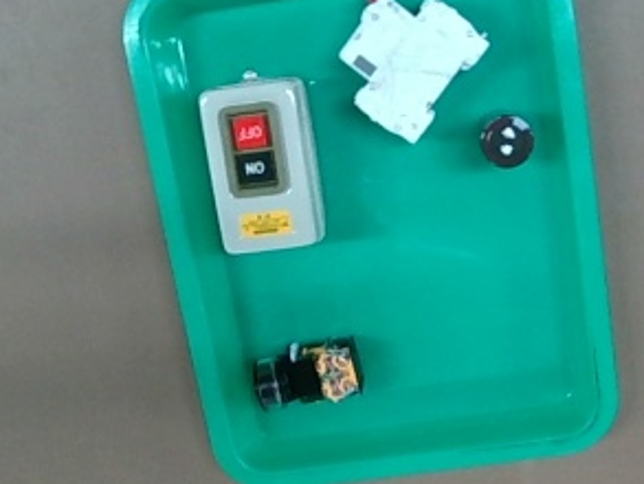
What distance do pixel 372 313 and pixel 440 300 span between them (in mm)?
45

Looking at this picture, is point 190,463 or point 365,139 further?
point 190,463

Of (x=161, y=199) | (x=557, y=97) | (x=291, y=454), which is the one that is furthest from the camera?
(x=291, y=454)

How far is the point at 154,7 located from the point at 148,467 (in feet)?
1.02

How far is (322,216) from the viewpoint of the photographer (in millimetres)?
517

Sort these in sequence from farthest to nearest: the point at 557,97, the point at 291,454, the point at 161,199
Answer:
1. the point at 291,454
2. the point at 161,199
3. the point at 557,97

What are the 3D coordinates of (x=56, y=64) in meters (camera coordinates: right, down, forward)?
(-0.166, -0.112, 0.554)

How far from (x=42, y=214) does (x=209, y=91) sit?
0.16 meters

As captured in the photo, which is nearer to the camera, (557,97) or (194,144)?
(557,97)

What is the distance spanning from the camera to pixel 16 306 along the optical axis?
594 mm

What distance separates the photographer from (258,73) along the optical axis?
53.5 centimetres

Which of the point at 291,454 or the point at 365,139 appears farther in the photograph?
the point at 291,454

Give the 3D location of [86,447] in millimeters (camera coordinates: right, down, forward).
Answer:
(-162, 143, 610)

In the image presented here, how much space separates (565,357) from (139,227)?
0.29 metres

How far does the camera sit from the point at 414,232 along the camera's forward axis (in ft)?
1.78

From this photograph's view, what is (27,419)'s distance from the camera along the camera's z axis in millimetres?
611

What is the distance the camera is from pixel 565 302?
533 mm

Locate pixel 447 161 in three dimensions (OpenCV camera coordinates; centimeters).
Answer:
(7.9, -5.0, 53.0)

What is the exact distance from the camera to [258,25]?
0.53 m

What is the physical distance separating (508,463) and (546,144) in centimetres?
21.9

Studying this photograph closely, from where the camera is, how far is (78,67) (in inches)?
21.75

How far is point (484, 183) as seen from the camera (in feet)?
1.74

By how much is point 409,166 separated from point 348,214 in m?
0.05
